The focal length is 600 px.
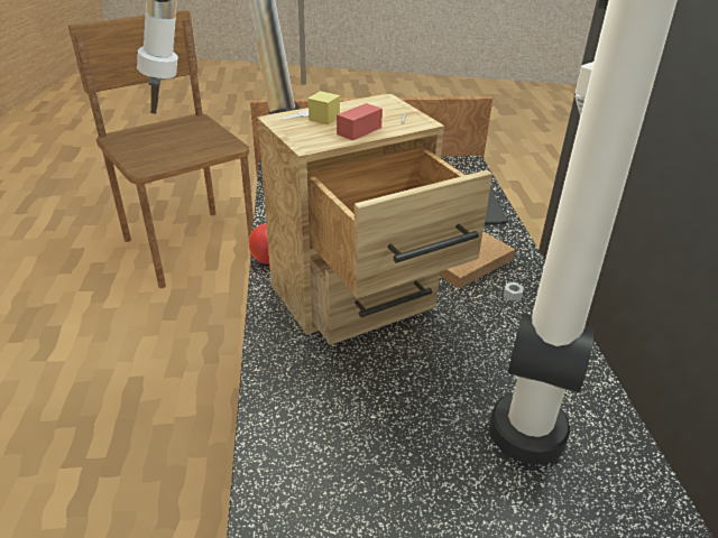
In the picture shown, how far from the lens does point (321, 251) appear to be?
3.009 ft

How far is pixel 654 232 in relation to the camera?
1.237 metres

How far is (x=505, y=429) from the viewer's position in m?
0.832

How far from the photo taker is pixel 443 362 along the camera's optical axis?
986 mm

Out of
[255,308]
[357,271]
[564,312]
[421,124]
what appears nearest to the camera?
[564,312]

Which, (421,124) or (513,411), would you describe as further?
(421,124)

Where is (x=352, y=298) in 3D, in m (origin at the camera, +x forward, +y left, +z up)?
(0.964, 0.010, -0.047)

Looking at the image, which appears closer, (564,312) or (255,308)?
(564,312)

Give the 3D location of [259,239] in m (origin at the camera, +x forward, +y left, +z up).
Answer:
(1.155, 0.190, 0.057)

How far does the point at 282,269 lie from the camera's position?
3.469 feet

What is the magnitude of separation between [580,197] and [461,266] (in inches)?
19.68

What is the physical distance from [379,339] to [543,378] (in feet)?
1.112

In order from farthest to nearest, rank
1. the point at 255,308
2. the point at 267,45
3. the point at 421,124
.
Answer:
the point at 267,45, the point at 255,308, the point at 421,124

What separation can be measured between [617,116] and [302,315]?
0.590m

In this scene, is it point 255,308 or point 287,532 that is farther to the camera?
point 255,308

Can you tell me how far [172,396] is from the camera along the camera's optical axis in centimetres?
181.2

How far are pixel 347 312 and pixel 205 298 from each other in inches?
52.50

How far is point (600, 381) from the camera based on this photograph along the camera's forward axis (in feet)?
3.144

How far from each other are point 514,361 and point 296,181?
1.290ft

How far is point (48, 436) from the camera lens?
5.522 ft

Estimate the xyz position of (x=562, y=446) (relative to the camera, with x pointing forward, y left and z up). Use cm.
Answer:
(82.1, -27.7, -24.2)

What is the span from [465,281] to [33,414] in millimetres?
1350

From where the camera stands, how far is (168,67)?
1.255 metres
